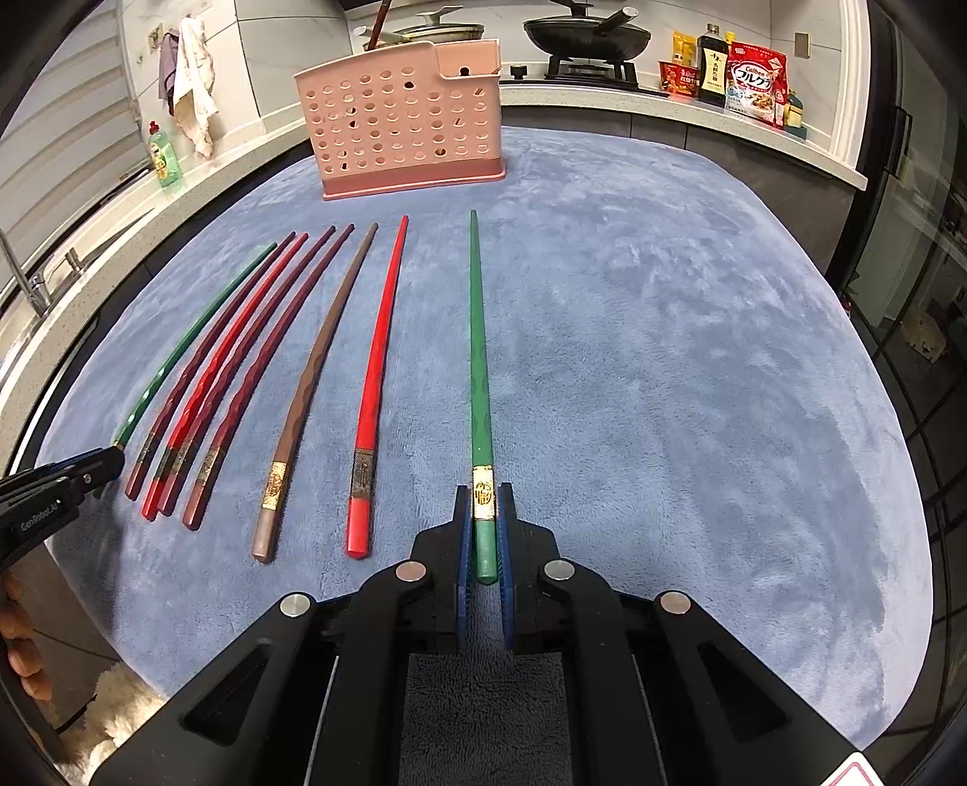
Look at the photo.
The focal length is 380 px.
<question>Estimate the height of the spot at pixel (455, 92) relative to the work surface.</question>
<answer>0.09 m</answer>
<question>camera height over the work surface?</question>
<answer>0.12 m</answer>
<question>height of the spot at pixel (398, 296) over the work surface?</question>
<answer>0.00 m</answer>
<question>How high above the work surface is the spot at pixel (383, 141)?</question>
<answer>0.05 m</answer>
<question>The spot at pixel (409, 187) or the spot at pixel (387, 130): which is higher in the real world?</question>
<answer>the spot at pixel (387, 130)</answer>
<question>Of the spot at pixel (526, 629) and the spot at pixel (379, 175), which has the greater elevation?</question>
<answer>the spot at pixel (526, 629)</answer>
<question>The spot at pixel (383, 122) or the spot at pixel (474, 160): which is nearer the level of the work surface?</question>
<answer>the spot at pixel (474, 160)</answer>
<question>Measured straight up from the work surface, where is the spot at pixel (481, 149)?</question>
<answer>0.03 m</answer>
